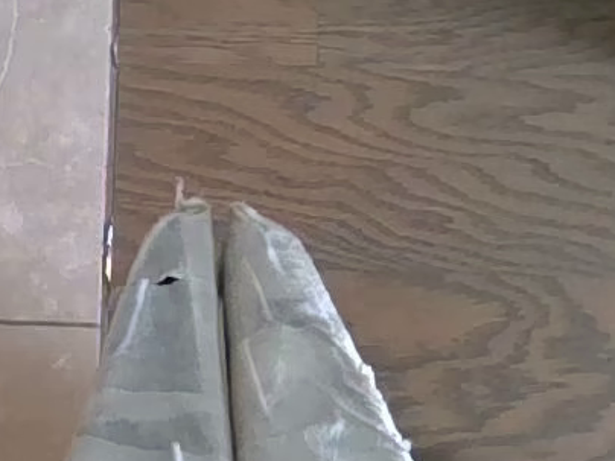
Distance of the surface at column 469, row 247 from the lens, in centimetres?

64.6 centimetres

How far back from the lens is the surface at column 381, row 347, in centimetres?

62.5 centimetres

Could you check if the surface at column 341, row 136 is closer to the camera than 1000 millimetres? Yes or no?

yes

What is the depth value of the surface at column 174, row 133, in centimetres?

62.4 centimetres

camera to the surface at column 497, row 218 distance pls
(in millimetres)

651 millimetres

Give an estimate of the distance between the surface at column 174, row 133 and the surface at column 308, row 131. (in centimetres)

8.5 centimetres

